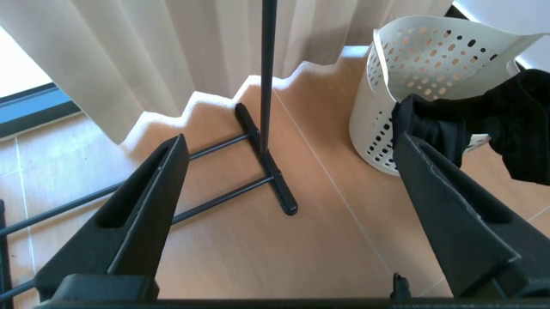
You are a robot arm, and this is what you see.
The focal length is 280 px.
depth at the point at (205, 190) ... 83 centimeters.
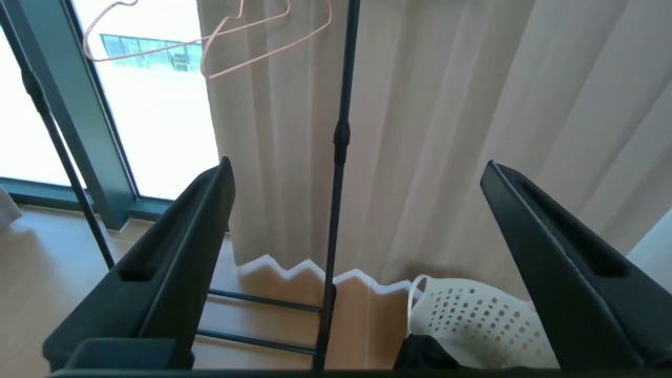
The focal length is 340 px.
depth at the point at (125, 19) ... 110 centimeters.
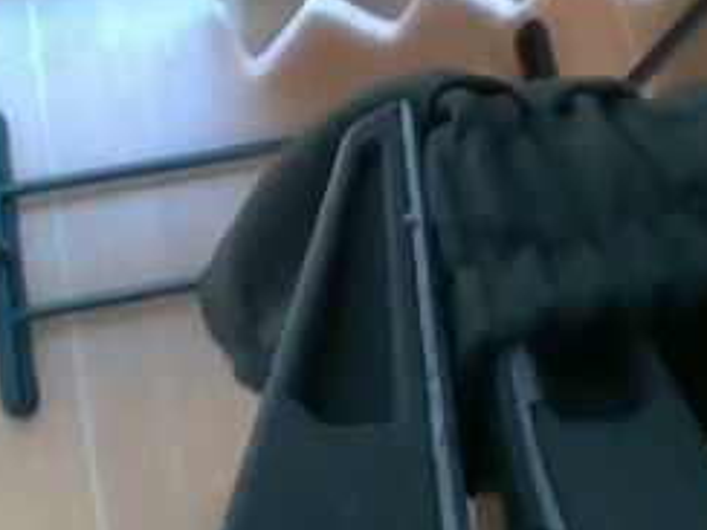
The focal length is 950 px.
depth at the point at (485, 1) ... 134 centimeters.
